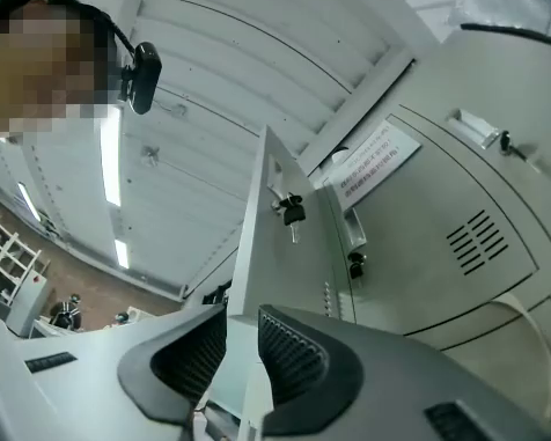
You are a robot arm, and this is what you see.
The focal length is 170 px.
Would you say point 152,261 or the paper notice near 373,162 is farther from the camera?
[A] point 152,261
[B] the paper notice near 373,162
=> A
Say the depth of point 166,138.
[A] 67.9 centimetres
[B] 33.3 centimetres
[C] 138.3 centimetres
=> C
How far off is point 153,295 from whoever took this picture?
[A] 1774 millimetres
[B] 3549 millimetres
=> B
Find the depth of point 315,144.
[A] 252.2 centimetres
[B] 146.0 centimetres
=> B
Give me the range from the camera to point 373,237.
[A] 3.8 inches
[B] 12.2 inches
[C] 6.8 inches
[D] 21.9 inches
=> B
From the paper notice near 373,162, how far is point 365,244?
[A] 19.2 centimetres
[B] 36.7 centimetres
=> A
